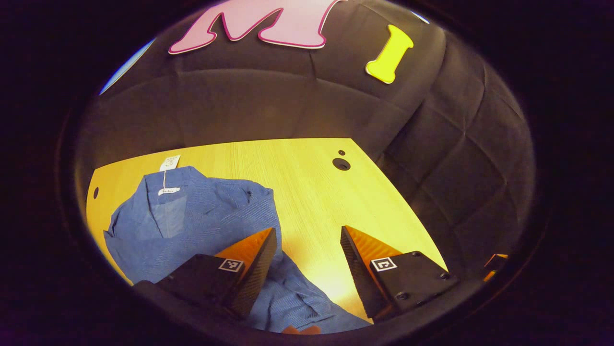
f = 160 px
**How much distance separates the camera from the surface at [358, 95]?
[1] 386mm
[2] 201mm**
1

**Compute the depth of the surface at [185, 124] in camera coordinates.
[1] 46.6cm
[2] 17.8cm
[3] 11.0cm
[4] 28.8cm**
4

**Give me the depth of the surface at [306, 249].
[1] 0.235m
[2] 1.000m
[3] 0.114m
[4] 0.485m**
1

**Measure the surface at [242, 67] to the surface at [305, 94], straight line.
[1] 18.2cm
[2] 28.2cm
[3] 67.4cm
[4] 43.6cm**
1

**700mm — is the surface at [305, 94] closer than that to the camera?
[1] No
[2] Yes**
2

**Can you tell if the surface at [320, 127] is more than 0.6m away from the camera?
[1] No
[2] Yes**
1

